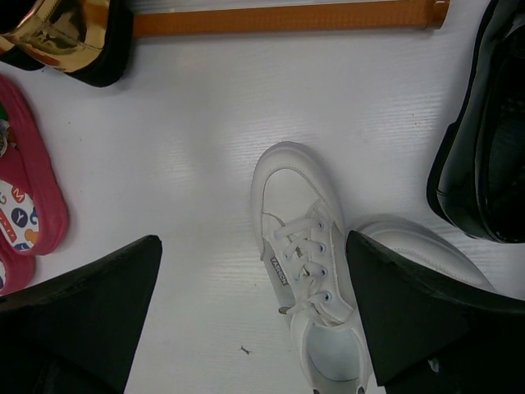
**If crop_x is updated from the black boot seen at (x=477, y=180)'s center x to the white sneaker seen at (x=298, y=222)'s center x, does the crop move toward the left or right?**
left

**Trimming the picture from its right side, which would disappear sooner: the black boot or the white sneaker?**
the black boot

